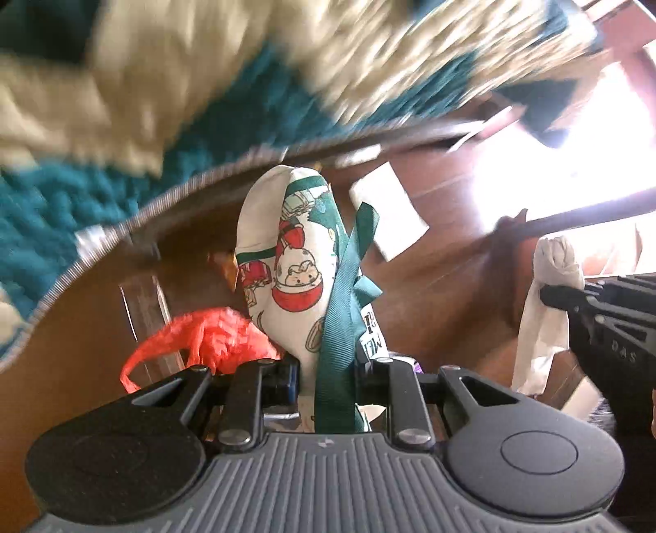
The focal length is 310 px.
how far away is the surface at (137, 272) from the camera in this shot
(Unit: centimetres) It's about 34.9 centimetres away.
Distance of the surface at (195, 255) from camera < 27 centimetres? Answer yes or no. No
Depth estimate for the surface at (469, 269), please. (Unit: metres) About 0.519 metres from the camera.
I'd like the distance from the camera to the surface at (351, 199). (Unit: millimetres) It's about 448 millimetres away.
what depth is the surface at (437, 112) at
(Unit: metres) Somewhere near 0.265 metres.
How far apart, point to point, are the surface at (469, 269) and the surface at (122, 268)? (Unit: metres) Around 0.558 metres, point to point.
